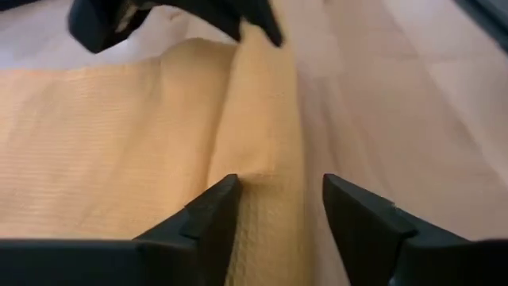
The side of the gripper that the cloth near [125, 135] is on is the left.
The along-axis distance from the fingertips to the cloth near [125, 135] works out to 2.8 inches.
